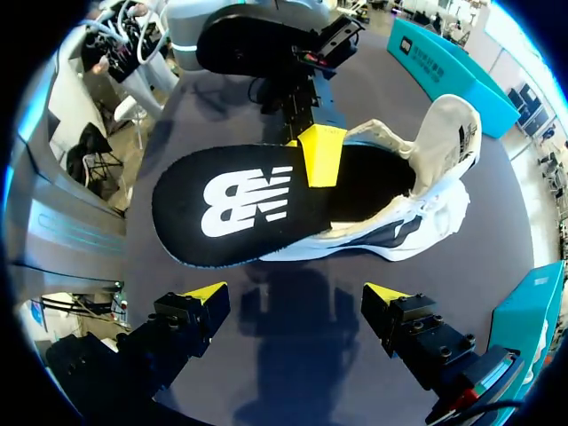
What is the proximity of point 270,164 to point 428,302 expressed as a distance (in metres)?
0.107

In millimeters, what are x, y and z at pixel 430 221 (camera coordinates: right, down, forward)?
(139, 3, 157)

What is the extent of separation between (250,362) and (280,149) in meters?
0.232

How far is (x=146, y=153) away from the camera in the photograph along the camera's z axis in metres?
0.266

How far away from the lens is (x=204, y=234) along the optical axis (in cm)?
7.6

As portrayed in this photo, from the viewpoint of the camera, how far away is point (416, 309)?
0.199 feet

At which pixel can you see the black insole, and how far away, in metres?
[258,209], 0.094 metres

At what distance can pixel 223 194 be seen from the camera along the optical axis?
8.3 cm

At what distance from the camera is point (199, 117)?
0.281 meters

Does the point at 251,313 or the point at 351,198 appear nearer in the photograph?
the point at 351,198

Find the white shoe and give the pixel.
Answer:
(445, 137)

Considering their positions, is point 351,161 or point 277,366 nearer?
point 351,161

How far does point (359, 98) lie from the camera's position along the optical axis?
0.922 feet

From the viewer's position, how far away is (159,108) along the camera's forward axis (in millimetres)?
294

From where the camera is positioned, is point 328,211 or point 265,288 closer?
point 328,211

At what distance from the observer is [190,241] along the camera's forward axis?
0.237 ft

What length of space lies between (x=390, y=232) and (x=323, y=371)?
181mm

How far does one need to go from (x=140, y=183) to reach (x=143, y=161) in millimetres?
50

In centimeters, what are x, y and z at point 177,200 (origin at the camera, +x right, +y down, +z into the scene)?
(-5.3, -0.8, 7.1)
